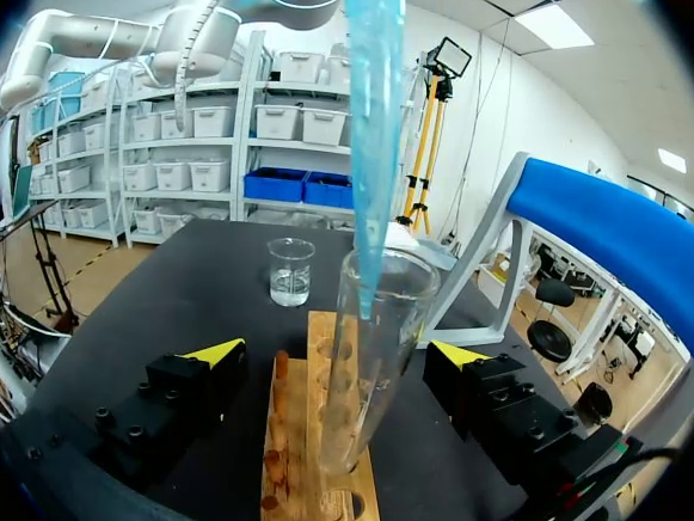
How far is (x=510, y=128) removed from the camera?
206.2 cm

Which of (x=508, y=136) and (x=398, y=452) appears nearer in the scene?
(x=398, y=452)

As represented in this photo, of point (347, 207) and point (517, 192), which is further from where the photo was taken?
point (347, 207)

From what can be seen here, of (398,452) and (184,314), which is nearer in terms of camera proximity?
(398,452)

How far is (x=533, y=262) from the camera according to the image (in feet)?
7.489

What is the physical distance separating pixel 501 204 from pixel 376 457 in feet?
0.924

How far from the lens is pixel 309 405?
0.458 feet

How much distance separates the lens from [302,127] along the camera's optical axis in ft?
5.167

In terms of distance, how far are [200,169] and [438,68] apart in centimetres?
180.5

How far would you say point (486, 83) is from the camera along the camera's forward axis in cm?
182.6

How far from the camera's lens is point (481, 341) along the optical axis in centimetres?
32.7

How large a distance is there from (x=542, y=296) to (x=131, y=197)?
3278 millimetres

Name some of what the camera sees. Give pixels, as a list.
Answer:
- test tube [369,359]

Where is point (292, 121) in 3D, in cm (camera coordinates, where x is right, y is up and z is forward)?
(-34.7, 89.3, 141.5)

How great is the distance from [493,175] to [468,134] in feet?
1.801

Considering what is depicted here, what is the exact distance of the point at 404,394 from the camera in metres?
0.246

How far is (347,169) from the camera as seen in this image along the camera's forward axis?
7.057ft

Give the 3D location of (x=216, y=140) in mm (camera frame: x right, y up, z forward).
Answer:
(-908, 841, 1451)
